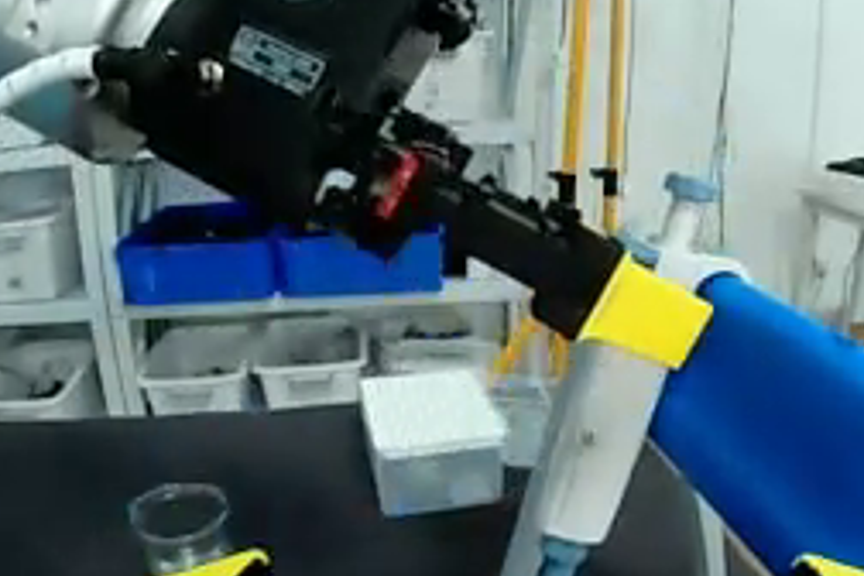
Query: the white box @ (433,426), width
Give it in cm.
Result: Roughly 10.4 cm
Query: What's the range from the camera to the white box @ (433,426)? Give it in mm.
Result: Roughly 567 mm
